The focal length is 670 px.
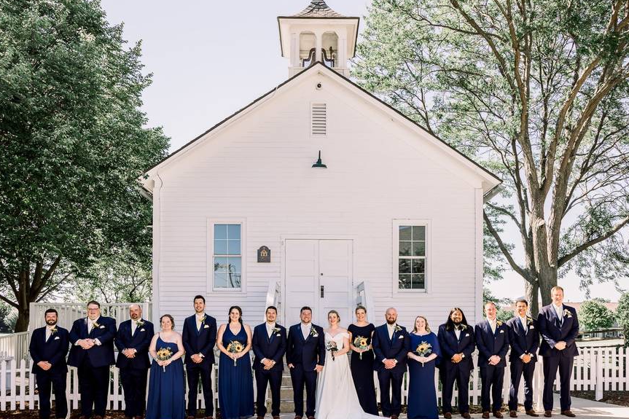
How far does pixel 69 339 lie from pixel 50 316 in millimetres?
467

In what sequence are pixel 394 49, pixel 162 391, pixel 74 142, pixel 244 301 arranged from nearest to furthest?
pixel 162 391 < pixel 244 301 < pixel 74 142 < pixel 394 49

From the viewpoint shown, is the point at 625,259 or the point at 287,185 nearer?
the point at 287,185

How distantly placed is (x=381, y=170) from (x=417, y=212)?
3.97ft

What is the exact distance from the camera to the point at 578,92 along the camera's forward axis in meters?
20.8

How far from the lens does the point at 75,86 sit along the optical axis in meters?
19.5

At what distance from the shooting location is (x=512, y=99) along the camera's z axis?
68.9 ft

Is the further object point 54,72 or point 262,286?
point 54,72

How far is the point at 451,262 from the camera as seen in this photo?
14.8m

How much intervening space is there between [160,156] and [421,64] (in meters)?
9.73

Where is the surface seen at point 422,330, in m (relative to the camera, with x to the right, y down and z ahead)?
(1.74, 1.95, 10.77)

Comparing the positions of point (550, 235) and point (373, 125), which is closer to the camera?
point (373, 125)

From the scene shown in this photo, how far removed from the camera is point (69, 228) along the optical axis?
1960 centimetres

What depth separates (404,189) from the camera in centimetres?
1482

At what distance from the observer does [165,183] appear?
48.2 ft

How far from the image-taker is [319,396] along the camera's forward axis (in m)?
10.7

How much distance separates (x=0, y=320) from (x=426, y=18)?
4338 cm

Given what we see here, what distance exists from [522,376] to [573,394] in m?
3.03

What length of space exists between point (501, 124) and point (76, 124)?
1253 centimetres

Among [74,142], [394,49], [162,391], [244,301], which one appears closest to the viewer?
[162,391]

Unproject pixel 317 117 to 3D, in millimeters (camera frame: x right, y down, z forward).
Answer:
(66, -2051, 15018)

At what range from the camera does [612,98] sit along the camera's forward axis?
2121cm

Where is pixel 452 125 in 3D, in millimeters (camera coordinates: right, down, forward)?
(4899, -2965, 23715)
